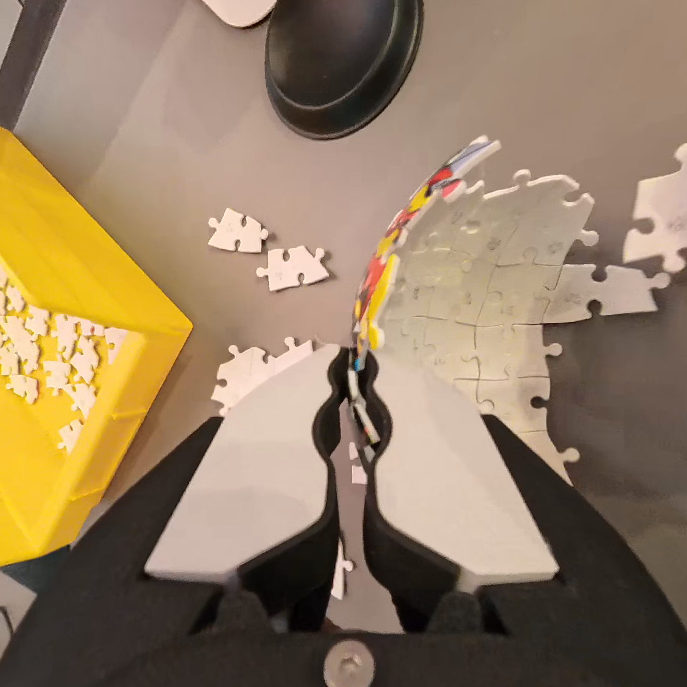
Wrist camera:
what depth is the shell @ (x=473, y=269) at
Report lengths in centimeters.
17.3 centimeters.
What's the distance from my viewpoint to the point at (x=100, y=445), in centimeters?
That's 25.8 centimeters.
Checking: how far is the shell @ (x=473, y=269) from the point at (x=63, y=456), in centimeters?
It's about 36.4 centimeters.
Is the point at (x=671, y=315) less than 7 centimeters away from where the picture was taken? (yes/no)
No.
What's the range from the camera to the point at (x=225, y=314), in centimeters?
27.0 centimeters.
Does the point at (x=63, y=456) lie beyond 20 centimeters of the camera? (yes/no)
Yes.
